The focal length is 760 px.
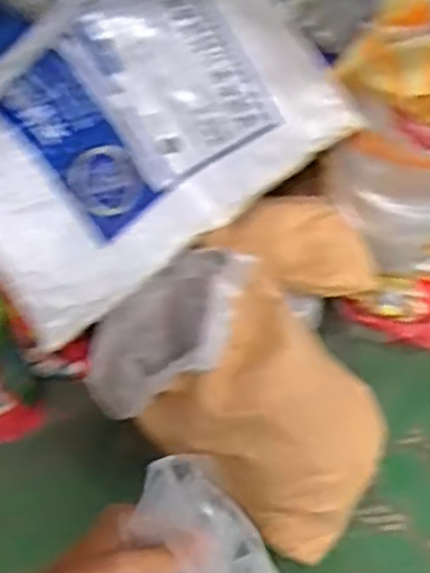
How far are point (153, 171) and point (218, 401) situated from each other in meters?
0.358

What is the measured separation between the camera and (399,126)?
1.100 metres

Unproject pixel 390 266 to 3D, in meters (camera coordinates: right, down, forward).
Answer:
(0.321, -0.035, 1.364)

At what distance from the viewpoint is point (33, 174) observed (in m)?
1.035

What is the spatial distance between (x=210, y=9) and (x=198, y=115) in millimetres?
147

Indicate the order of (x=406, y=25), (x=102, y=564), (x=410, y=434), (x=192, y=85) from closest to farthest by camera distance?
(x=102, y=564), (x=406, y=25), (x=192, y=85), (x=410, y=434)

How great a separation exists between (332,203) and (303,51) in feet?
0.905

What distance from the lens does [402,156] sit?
3.787 ft

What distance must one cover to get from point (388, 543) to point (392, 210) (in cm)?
59.0

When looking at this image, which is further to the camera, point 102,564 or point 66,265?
point 66,265

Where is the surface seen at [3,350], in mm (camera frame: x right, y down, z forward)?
(-389, 119, 1419)

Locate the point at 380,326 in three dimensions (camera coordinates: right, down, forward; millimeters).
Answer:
(321, 78, 1449)

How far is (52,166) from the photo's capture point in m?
1.035

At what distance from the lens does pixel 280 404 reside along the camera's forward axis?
3.703 ft

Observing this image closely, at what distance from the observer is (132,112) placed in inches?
43.71

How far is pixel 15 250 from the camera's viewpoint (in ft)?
3.324

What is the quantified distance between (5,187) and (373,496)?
2.790 ft

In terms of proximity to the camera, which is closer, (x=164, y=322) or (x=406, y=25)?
(x=406, y=25)

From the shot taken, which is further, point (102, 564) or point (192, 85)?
point (192, 85)

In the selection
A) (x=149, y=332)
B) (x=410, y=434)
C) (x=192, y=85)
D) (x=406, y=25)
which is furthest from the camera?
(x=410, y=434)

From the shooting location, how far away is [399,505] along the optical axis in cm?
139.5

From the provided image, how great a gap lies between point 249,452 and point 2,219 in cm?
49.9

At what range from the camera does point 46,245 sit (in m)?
1.059
